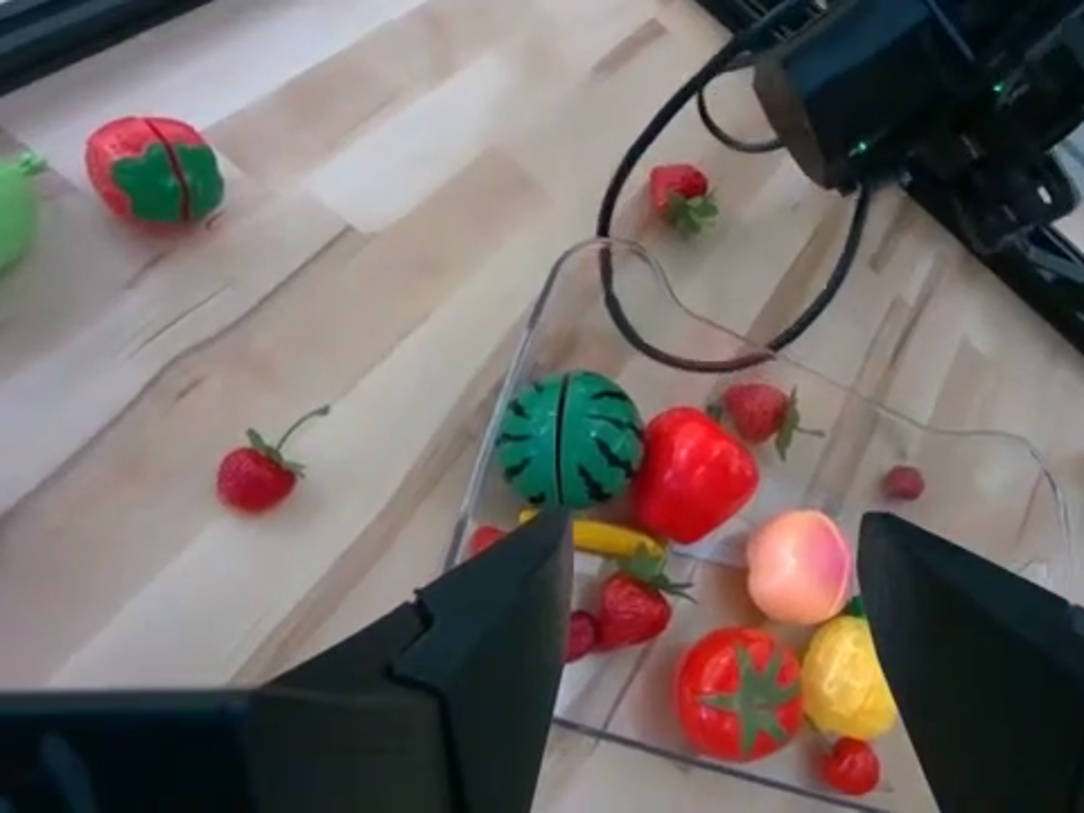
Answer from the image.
> Keeping the tomato at pixel <739, 676> visible while masking the striped green melon, from which side of the image should a card slide in: left or right?
A. left
B. right
A.
> Nudge the tomato at pixel <739, 676> a little leftward in the picture: are the striped green melon and the tomato at pixel <739, 676> then closer together or further apart?
A. closer together
B. further apart
A.
